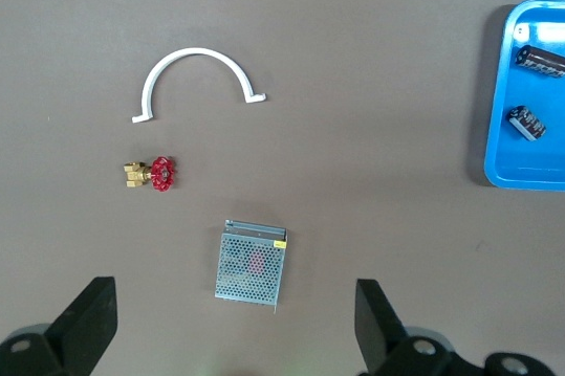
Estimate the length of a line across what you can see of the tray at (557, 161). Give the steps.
Physical span ≈ 26.4 cm
Edges: (538, 0), (538, 189)
Apparent span = 189 - 0 = 189 px
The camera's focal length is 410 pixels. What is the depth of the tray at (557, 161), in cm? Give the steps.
Distance = focal length * physical span / apparent span = 410 * 26.4 / 189 = 57.3 cm
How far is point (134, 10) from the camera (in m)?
0.59
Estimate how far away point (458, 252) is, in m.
0.64
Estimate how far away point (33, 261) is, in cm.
68.1
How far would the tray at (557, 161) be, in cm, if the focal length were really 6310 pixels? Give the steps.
Distance = focal length * physical span / apparent span = 6310 * 26.4 / 189 = 881.4 cm
